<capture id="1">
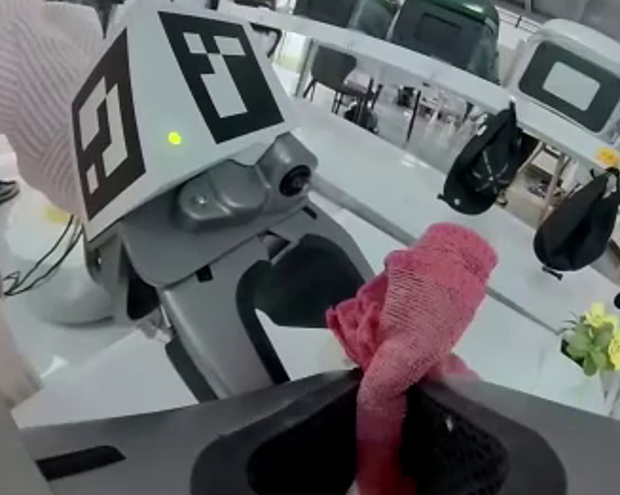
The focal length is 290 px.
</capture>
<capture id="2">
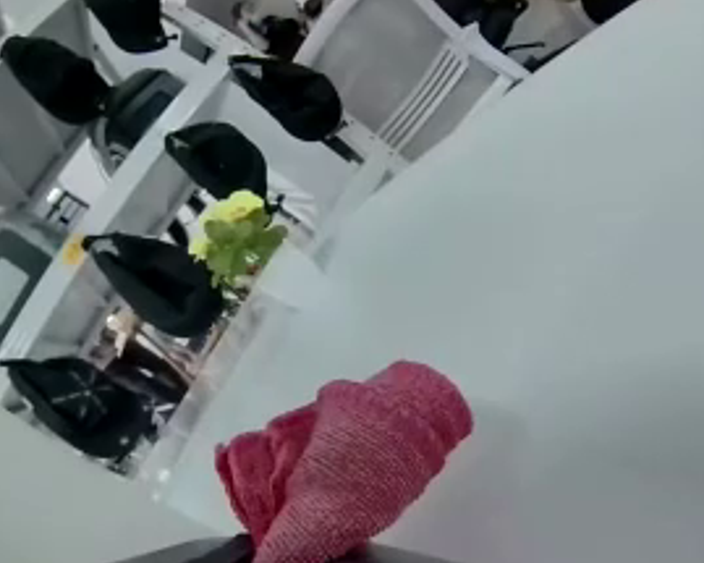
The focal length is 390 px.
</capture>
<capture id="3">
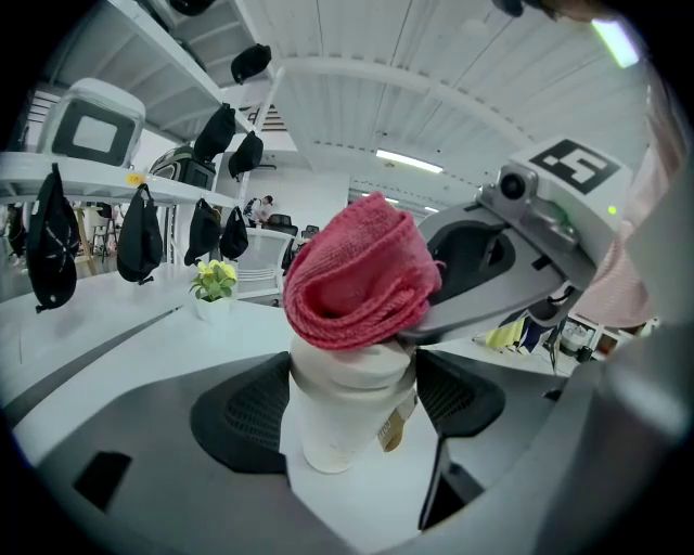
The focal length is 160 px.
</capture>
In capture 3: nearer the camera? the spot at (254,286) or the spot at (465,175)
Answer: The spot at (254,286).
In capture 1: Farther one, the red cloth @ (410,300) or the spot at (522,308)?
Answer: The spot at (522,308).
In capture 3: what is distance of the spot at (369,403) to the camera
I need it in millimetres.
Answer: 68 millimeters.
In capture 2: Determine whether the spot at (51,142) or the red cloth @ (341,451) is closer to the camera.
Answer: The red cloth @ (341,451).
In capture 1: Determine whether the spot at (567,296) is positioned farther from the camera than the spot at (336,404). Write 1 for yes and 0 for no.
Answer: 1
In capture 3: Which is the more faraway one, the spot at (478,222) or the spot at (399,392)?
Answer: The spot at (478,222).
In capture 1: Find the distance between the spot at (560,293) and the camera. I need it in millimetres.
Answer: 650 millimeters.
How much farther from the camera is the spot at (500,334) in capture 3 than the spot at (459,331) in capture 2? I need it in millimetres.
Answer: 1304 millimeters.
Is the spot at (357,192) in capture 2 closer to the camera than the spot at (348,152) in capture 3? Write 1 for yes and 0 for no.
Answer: 1
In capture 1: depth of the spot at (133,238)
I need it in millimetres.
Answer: 93 millimeters.
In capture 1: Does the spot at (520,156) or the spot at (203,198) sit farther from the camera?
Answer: The spot at (520,156).
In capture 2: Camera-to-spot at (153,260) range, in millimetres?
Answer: 639 millimeters.
